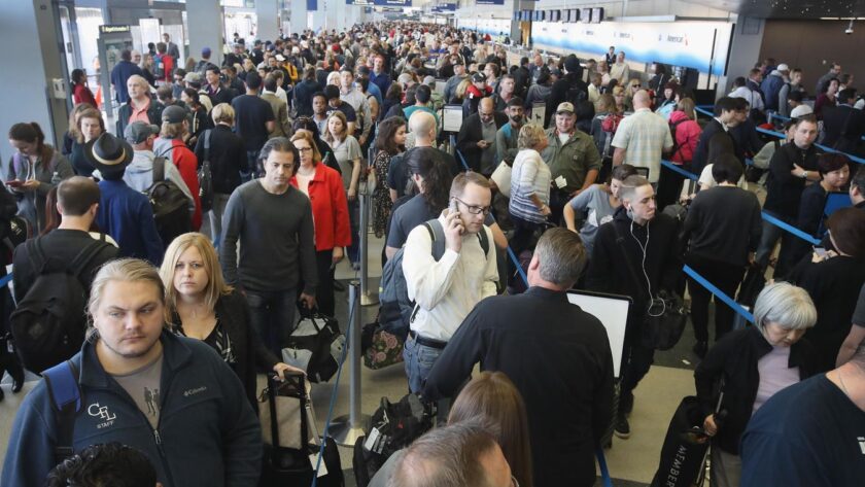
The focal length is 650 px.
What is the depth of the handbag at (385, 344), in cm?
448.4
